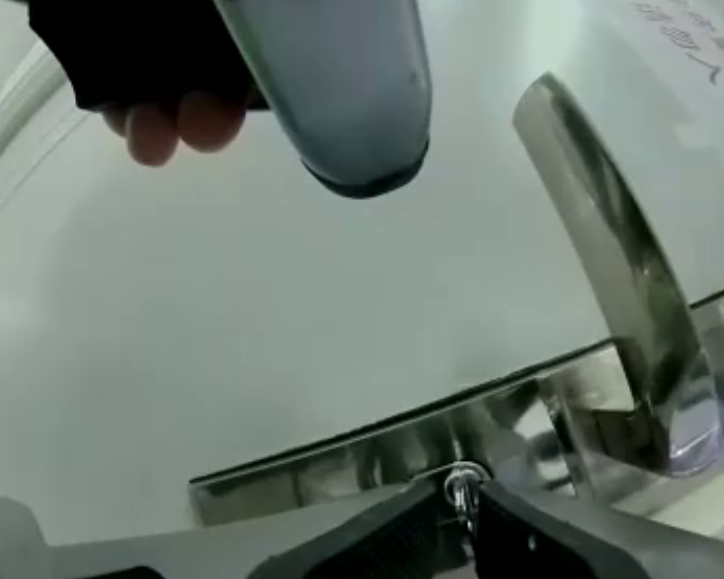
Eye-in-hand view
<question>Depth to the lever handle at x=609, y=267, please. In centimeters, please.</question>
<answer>6.8 centimetres</answer>
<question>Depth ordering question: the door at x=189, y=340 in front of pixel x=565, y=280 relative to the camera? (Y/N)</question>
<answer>N</answer>
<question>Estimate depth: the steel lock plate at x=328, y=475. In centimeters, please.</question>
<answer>12.4 centimetres</answer>
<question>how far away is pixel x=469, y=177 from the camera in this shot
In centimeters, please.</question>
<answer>16.2 centimetres</answer>
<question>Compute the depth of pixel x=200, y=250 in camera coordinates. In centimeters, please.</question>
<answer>19.9 centimetres</answer>
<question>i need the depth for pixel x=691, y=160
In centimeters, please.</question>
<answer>12.7 centimetres</answer>
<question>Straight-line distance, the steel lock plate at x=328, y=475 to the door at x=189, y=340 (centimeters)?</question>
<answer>11.1 centimetres</answer>
